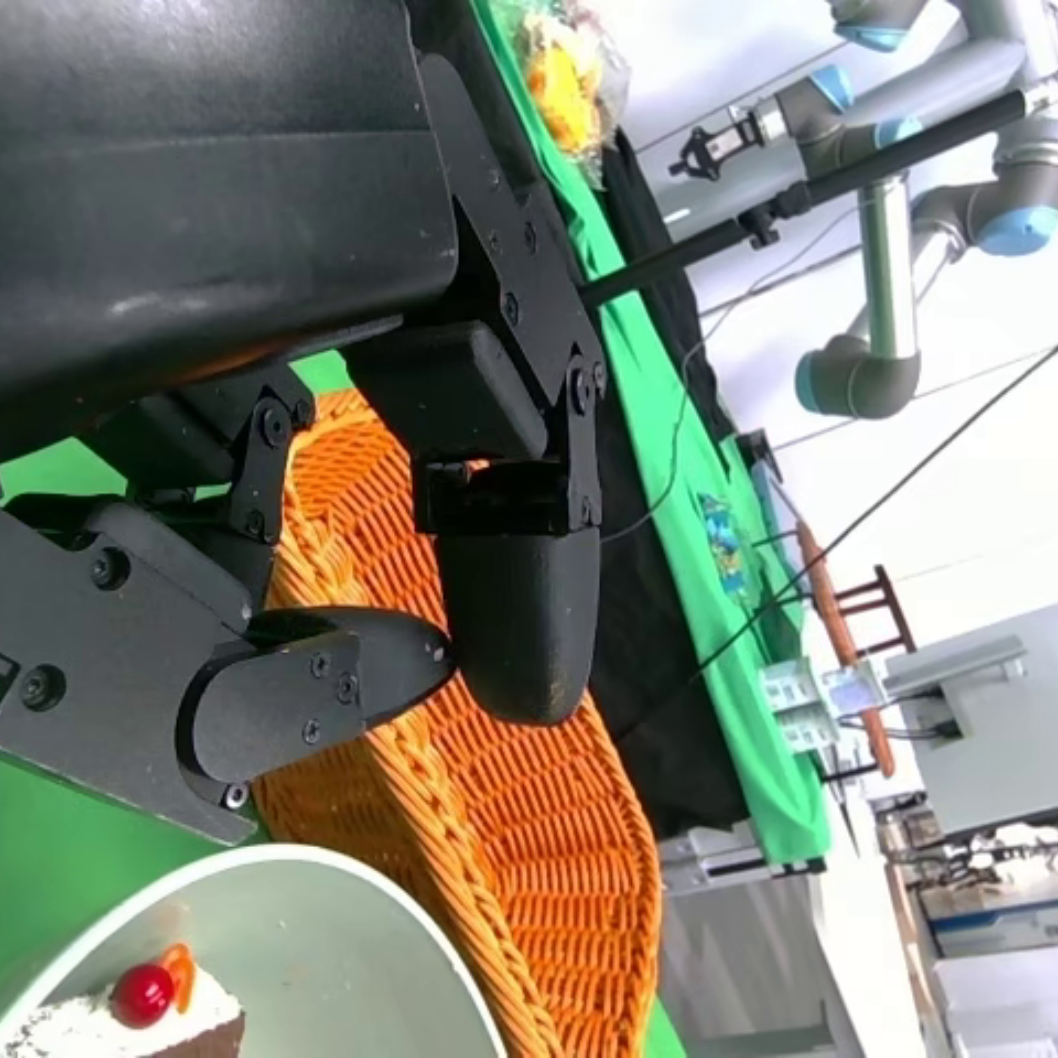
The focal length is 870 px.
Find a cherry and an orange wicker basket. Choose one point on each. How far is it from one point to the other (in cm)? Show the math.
Cherry: at (144, 990), depth ≈ 23.8 cm
Orange wicker basket: at (512, 827), depth ≈ 46.4 cm
Gap across the image ≈ 11.6 cm
Depth gap = 46.4 − 23.8 = 22.6 cm
Straight-line distance = √(gap across the image² + depth gap²) = √(11.6² + 22.6²) = 25.4 cm
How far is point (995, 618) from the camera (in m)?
1.99
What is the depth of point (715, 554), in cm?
101.1
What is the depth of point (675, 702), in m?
1.00
